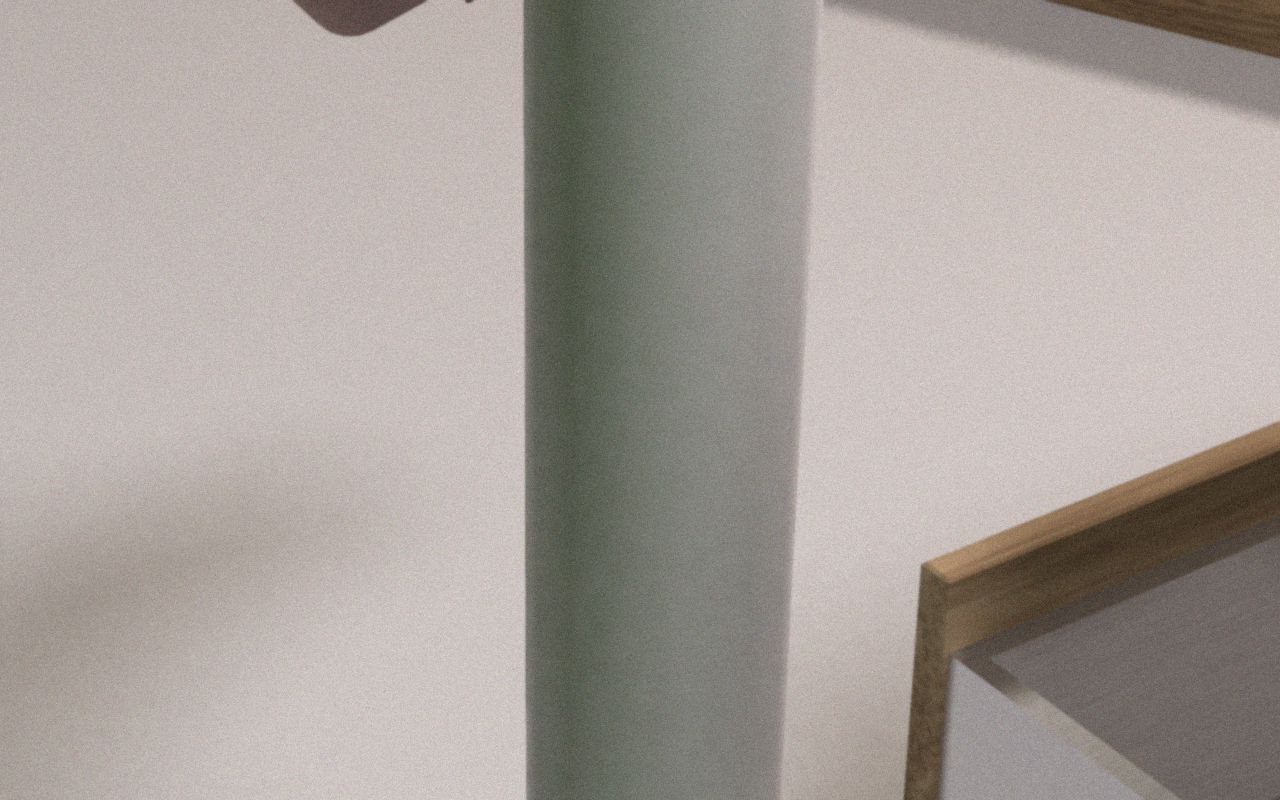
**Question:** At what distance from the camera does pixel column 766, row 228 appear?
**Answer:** 0.547 m

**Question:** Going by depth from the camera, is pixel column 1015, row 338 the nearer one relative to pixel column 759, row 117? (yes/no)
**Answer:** No

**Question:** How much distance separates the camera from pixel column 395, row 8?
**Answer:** 0.793 m

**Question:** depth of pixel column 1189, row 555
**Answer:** 0.894 m

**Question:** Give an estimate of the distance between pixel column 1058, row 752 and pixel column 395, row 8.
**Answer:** 0.266 m

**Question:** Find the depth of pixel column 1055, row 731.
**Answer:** 0.818 m

